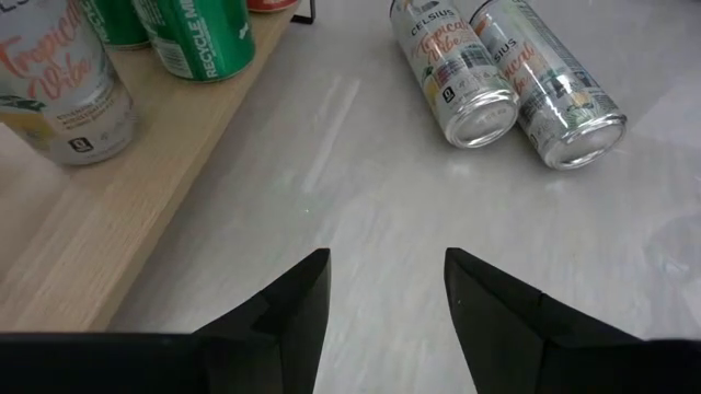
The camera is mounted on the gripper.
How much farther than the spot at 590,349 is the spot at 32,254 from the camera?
0.122 m
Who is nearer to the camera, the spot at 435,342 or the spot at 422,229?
The spot at 435,342
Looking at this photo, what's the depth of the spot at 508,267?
0.238 m
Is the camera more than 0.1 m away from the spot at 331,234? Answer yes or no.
Yes
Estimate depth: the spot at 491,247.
0.245 m
